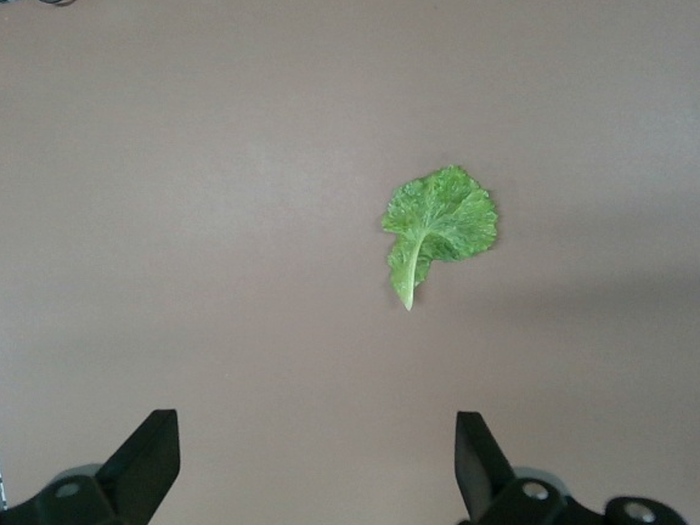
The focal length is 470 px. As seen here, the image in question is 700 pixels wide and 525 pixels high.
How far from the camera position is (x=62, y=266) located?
0.665 meters

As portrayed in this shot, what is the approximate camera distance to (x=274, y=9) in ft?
1.874

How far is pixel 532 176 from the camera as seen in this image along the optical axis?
544mm

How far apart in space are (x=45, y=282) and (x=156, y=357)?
0.653 ft

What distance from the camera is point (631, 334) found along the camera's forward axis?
546mm

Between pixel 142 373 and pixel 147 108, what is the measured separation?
36.5 cm

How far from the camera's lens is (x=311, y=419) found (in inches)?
24.70

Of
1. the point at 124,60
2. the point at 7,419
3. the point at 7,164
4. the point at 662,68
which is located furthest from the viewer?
the point at 7,419

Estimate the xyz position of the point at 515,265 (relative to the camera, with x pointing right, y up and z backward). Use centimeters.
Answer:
(19.7, -0.4, -55.9)

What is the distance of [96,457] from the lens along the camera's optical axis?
2.277 feet

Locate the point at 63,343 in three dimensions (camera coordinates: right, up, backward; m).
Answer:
(-0.418, -0.118, -0.680)

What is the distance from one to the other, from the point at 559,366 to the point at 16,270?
2.482 feet

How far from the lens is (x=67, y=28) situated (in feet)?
2.037

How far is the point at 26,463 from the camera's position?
0.718m

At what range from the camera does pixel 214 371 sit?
25.33 inches

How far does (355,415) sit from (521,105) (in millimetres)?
431

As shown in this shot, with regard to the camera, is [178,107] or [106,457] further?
[106,457]

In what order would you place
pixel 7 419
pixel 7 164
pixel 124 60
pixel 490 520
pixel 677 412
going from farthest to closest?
pixel 7 419 → pixel 7 164 → pixel 124 60 → pixel 677 412 → pixel 490 520

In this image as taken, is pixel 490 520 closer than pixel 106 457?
Yes

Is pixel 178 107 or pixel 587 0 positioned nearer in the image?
pixel 587 0

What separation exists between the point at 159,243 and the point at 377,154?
1.035 ft

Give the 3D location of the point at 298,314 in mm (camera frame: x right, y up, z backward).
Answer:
(-67, -67, -613)

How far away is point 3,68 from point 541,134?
719 millimetres
